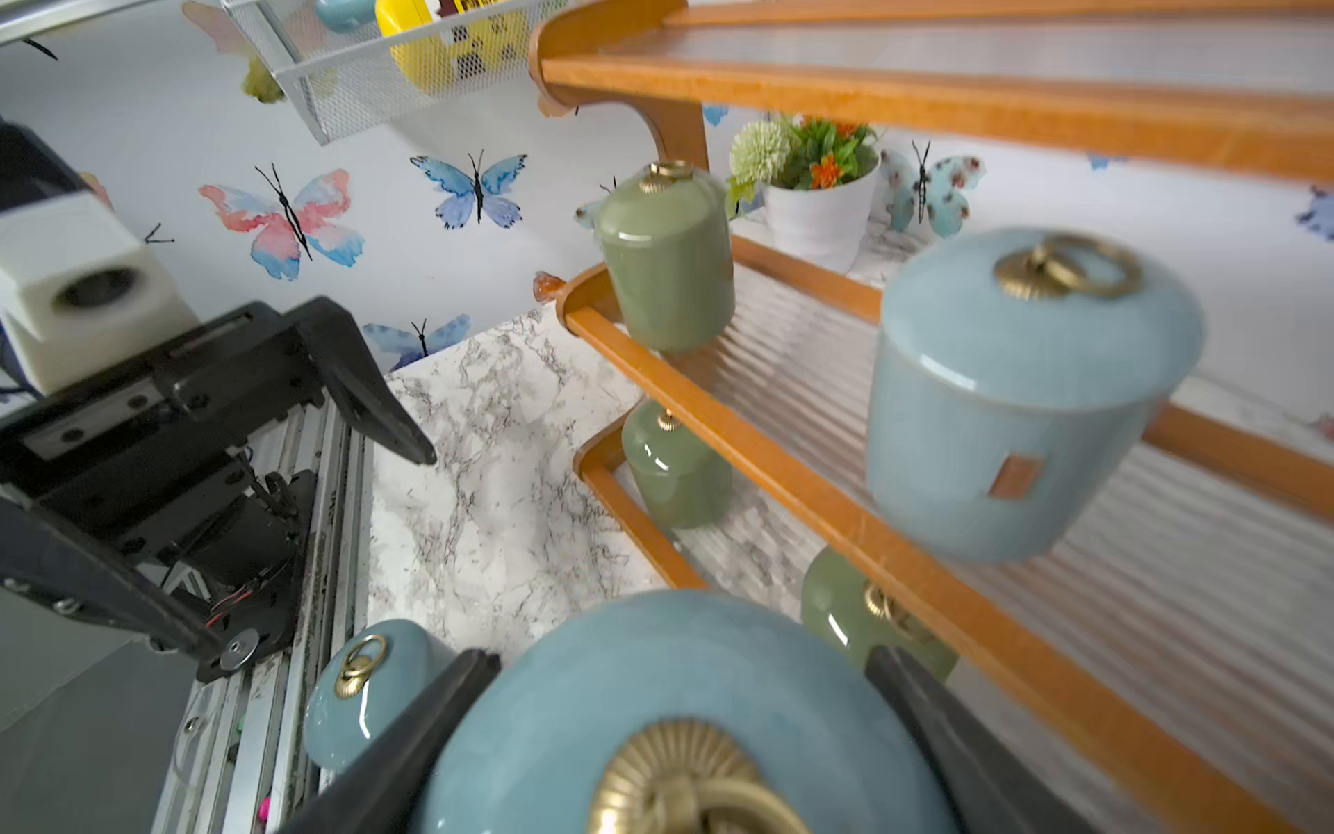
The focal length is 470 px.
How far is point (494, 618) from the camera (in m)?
0.366
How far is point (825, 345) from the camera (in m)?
0.272
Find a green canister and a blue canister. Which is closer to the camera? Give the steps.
Green canister: at (660, 221), depth ≈ 23.3 cm
Blue canister: at (1044, 334), depth ≈ 12.2 cm
Compare the depths: 12.2 < 23.3
Closer to the camera: blue canister
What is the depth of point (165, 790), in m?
0.324
